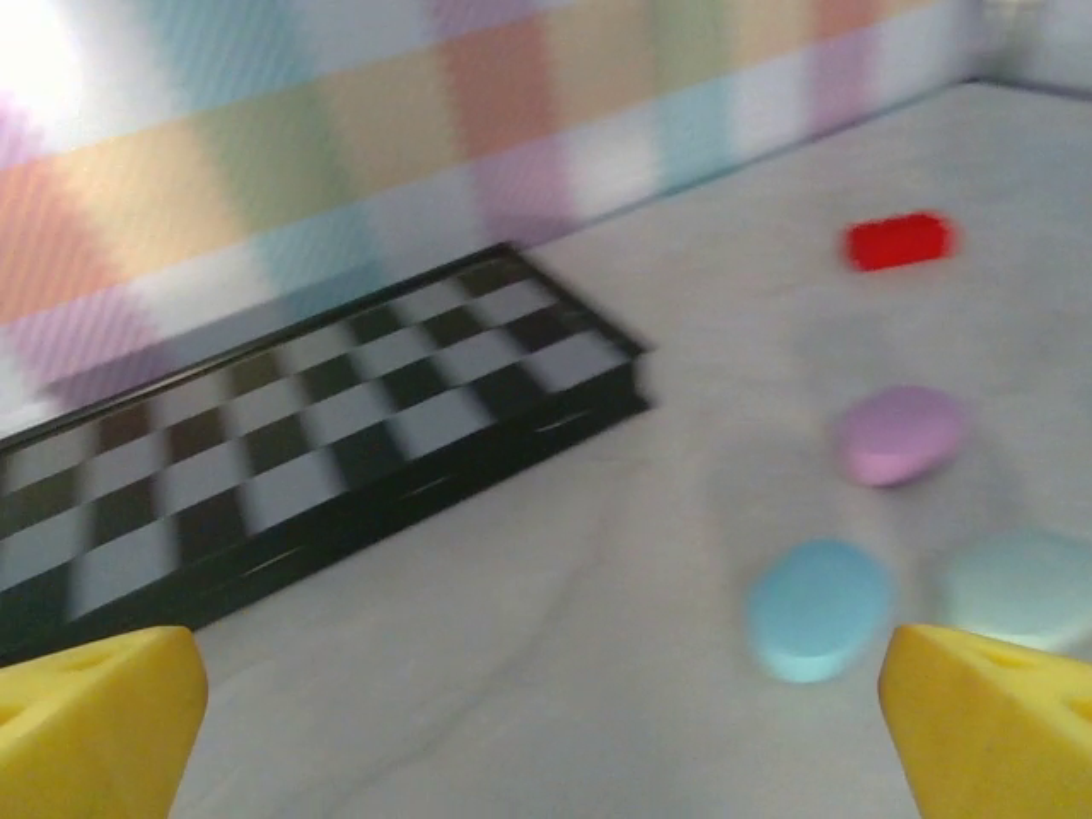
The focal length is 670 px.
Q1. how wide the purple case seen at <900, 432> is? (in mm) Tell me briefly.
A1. 60 millimeters, roughly.

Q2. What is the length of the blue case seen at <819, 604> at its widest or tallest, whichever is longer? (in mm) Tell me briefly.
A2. I'd guess 61 millimeters.

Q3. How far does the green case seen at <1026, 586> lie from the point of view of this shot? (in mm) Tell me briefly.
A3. About 238 millimeters from the camera.

